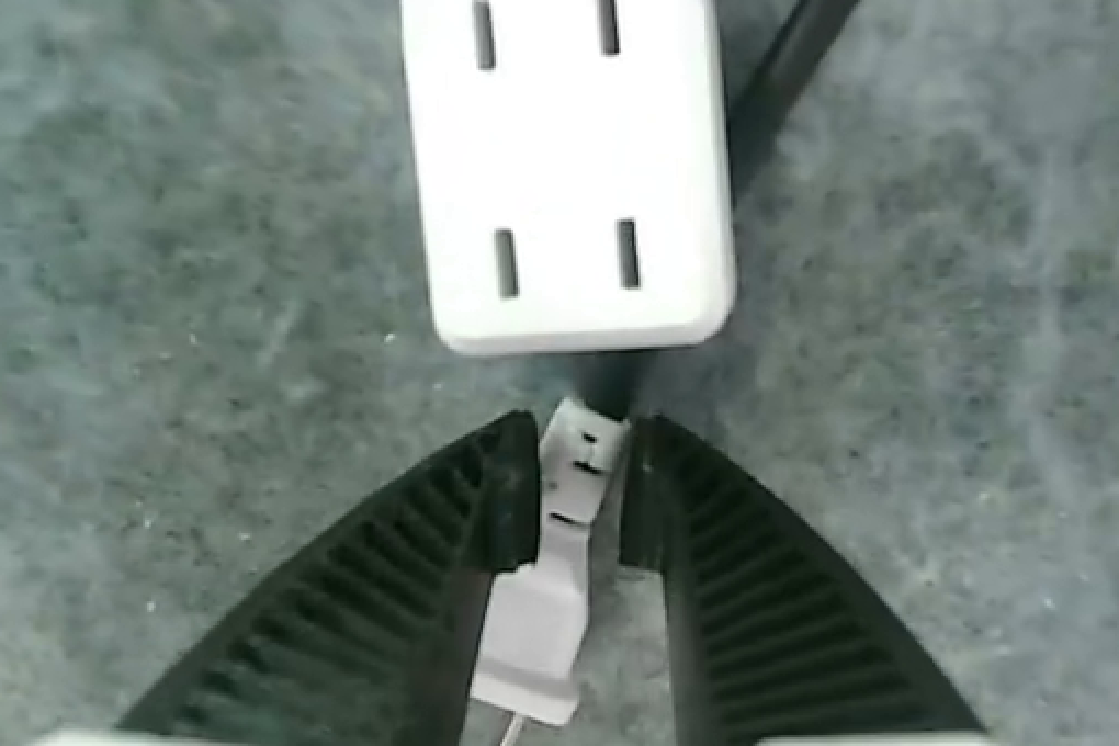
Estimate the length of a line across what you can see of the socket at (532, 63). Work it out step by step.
Physical size ≈ 3.1 cm
Opposite edges: (406, 73), (719, 49)
Size in the image = sqrt((719 - 406)^2 + (73 - 49)^2) = 314 px
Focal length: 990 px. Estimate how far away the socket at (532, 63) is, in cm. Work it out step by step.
Depth = focal length * physical size / size in the image = 990 * 3.1 / 314 = 9.8 cm
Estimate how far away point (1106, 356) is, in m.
0.118
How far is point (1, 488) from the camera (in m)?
0.137
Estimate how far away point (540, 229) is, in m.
0.097
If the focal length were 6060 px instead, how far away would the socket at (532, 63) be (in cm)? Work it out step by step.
Depth = focal length * physical size / size in the image = 6060 * 3.1 / 314 = 59.8 cm
